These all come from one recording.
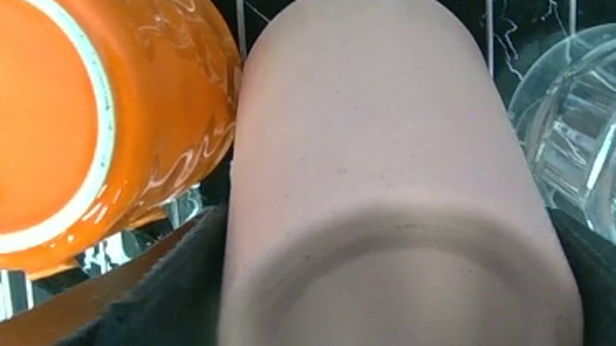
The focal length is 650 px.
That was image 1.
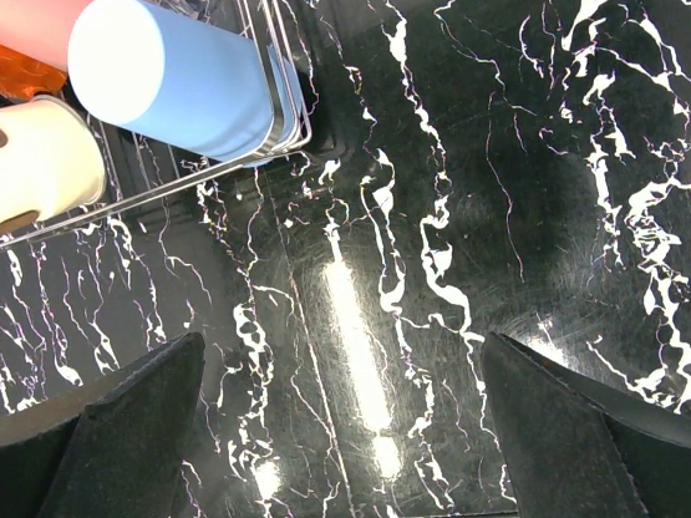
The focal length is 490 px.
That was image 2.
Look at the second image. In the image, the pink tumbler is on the left.
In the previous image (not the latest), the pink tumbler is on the right.
